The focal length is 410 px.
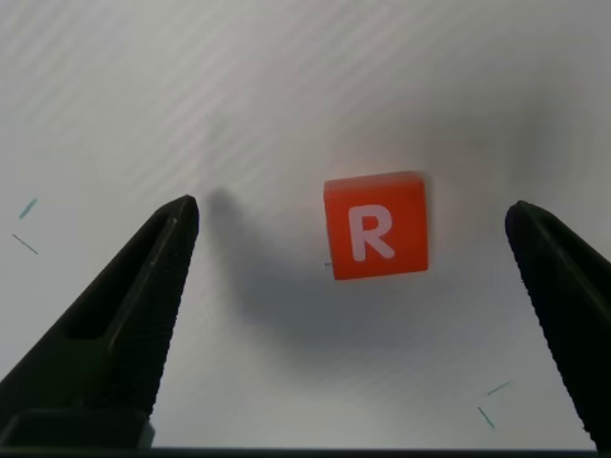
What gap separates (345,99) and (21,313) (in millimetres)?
143

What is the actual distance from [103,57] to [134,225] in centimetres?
5.4

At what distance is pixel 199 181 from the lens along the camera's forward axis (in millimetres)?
136

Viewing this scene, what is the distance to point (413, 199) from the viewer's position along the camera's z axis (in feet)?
0.388

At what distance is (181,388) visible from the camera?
6.48 inches

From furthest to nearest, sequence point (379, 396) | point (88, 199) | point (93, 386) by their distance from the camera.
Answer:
point (379, 396) > point (88, 199) > point (93, 386)

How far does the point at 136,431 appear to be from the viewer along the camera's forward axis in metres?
0.061

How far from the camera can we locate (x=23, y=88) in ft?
0.426

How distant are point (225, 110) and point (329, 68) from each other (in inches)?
1.35

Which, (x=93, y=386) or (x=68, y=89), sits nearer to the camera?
(x=93, y=386)

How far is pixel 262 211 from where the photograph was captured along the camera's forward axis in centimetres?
13.9

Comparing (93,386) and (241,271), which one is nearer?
(93,386)

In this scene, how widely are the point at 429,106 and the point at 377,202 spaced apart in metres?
0.035

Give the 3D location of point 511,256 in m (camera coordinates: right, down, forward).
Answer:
(0.071, 0.009, 0.139)

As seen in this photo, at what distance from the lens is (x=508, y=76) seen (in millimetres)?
121

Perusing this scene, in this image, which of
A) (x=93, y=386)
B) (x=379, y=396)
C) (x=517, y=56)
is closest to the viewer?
(x=93, y=386)

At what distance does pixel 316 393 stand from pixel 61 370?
0.362ft

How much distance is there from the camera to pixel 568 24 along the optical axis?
11.5 cm

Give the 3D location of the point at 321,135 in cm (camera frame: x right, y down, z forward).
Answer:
(0.5, -2.9, 13.0)

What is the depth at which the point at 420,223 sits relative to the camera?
120 millimetres

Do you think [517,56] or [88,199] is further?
[88,199]

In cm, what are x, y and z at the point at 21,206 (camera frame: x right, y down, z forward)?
(-9.8, -0.8, 14.3)

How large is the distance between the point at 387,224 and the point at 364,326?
48 mm
